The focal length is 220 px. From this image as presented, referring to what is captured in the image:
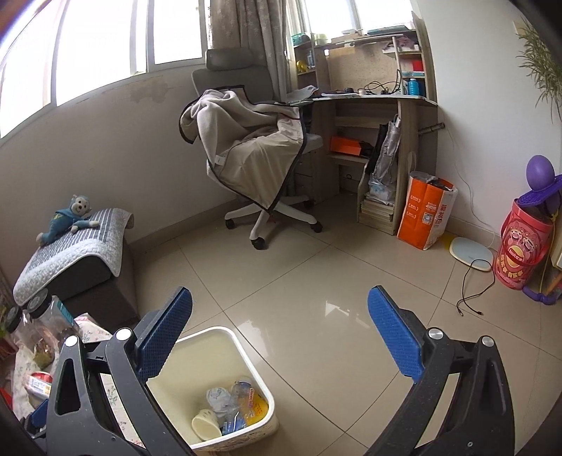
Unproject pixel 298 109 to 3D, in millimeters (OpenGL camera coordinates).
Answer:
(86, 602, -966)

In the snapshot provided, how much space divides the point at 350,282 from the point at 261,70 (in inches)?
52.37

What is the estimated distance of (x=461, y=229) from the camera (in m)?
0.906

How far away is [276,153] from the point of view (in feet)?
2.705

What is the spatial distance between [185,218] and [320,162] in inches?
37.93

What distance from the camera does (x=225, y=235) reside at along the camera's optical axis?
4.066 ft

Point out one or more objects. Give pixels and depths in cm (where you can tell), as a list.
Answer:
- orange bag (427, 214): 82.7 cm
- bin (211, 337): 37.9 cm
- desk (372, 102)
- red tin (523, 246)
- swivel chair (233, 79): 104.5 cm
- loose cable (474, 291)

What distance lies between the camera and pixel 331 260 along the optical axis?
95.4 cm

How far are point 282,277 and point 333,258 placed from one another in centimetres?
25.1

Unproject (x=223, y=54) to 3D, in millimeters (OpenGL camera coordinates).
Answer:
(-348, 1064, -963)

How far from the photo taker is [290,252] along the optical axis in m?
1.038

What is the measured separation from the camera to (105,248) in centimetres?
57.4

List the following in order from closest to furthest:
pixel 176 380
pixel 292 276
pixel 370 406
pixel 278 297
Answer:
pixel 176 380 → pixel 370 406 → pixel 278 297 → pixel 292 276

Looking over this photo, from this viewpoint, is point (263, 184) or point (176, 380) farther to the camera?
point (263, 184)

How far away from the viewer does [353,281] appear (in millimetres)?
819

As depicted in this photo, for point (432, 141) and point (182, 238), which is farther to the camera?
point (182, 238)

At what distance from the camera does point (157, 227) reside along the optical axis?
120.5cm

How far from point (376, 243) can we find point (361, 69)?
45.20 inches
